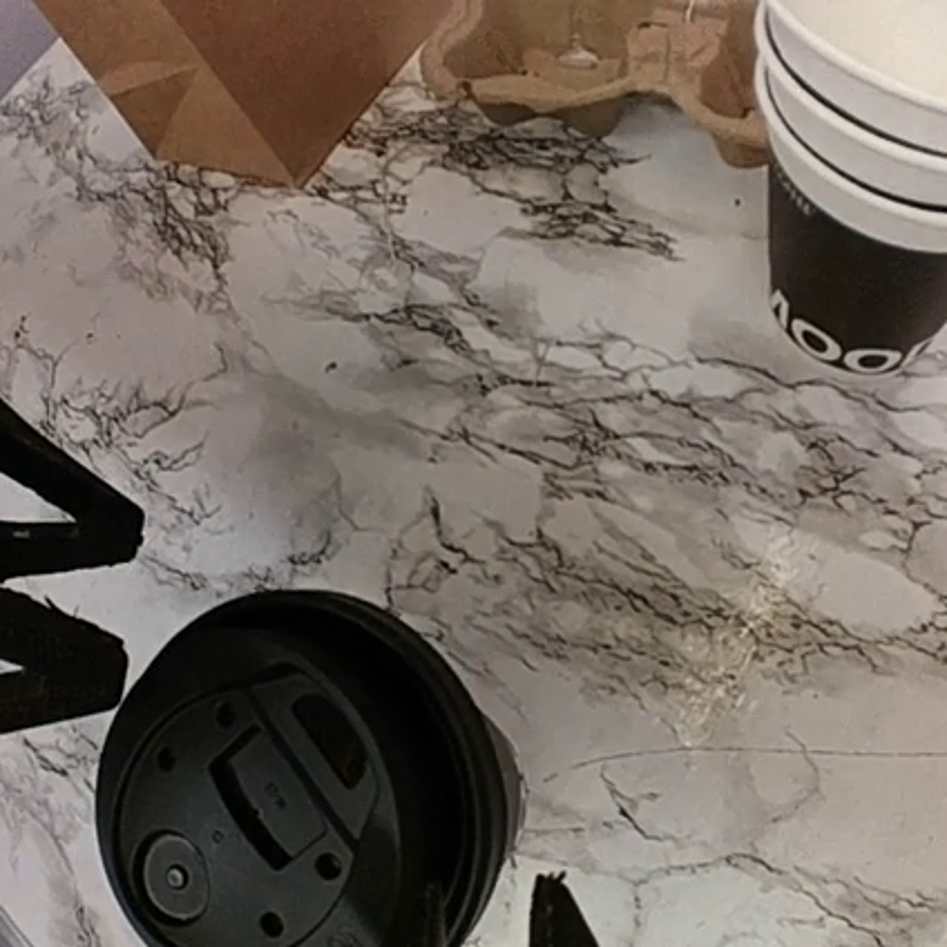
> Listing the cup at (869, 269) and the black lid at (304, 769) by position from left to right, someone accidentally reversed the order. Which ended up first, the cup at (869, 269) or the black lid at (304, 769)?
the cup
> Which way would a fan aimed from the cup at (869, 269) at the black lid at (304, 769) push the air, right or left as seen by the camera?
left
